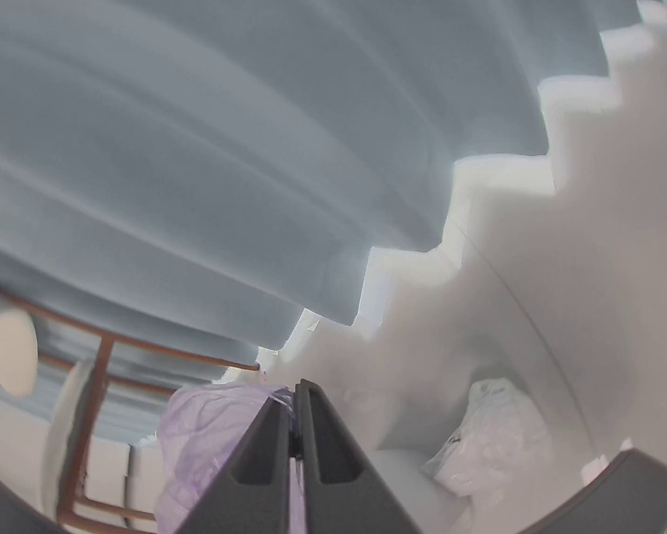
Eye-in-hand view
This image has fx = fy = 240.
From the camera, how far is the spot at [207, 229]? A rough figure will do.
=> 0.25 m
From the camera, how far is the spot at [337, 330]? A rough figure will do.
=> 0.46 m
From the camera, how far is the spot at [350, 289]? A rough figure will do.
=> 0.40 m
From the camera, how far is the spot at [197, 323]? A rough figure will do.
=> 0.40 m
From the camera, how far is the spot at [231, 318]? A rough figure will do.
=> 0.44 m
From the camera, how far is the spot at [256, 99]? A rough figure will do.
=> 0.16 m
